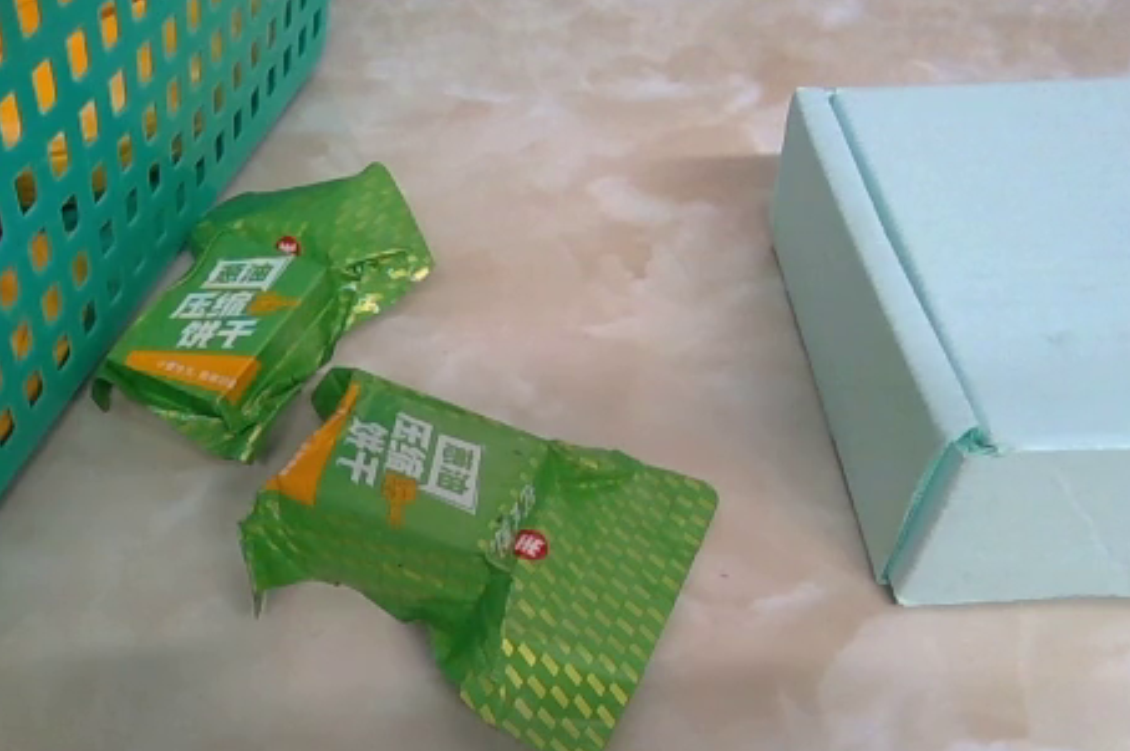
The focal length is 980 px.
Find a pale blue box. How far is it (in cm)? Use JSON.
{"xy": [1026, 267], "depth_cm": 16.9}
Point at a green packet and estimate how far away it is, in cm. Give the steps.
Location: (538, 553)
Edge pixels: (299, 451), (657, 636)
Apparent size = √((657 − 299)² + (636 − 451)²) = 403 px
Real size ≈ 7.1 cm
Distance = focal length × real size / apparent size = 980 × 7.1 / 403 = 17.3 cm
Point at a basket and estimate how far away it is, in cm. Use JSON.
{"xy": [90, 46], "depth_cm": 16.9}
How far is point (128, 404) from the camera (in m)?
0.213
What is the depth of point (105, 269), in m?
0.203
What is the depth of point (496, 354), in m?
0.220
